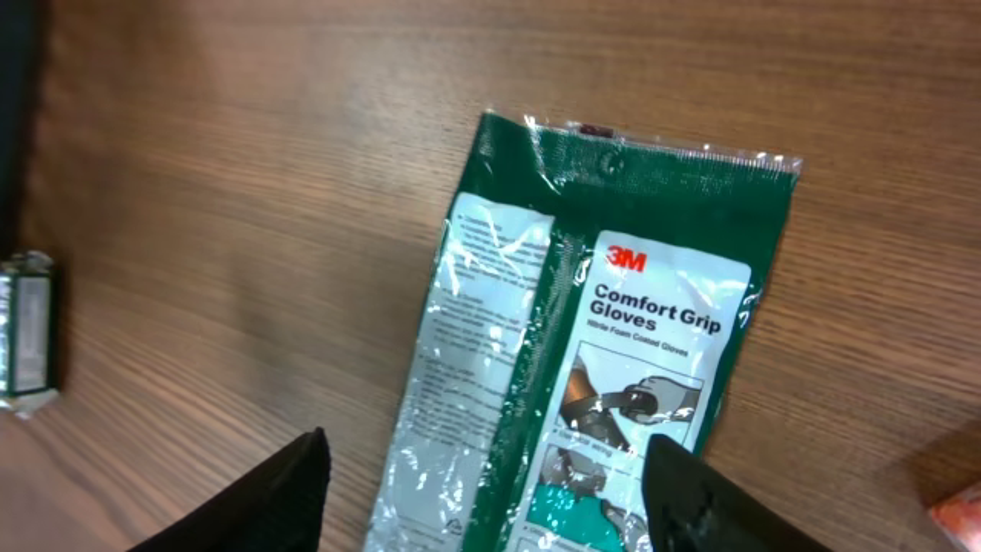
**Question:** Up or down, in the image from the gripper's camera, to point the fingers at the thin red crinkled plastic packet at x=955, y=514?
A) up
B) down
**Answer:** B

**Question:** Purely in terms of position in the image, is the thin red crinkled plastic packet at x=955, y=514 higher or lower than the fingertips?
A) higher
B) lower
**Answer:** B

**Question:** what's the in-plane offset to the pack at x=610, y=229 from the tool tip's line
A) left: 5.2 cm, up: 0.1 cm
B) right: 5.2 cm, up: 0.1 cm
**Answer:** B

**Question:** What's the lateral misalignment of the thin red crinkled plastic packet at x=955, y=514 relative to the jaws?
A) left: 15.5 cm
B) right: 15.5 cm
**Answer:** B

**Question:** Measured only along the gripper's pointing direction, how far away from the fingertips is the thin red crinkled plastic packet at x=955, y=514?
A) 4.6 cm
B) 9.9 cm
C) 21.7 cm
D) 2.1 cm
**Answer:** A

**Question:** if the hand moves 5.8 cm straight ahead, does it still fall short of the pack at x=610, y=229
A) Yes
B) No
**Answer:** A

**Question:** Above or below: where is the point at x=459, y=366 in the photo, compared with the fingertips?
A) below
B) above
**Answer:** B

